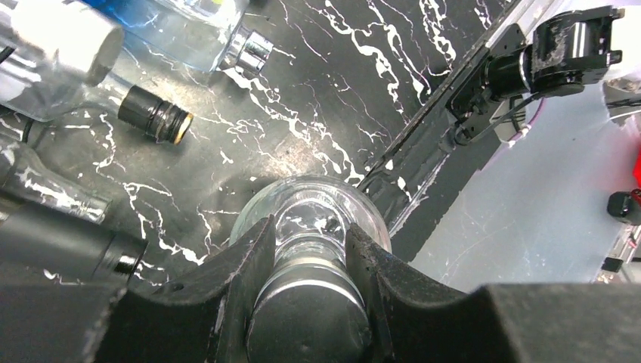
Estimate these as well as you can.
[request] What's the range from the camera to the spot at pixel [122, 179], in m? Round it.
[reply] ~0.29m
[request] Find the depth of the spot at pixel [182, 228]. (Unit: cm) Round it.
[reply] ~31cm
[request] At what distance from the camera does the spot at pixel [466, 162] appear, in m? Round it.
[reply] ~0.47m
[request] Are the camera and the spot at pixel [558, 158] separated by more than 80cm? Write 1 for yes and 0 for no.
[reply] 0
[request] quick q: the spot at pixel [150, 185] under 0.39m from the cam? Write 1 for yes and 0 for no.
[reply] 1
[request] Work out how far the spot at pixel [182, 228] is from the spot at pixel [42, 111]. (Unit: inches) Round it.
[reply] ~6in
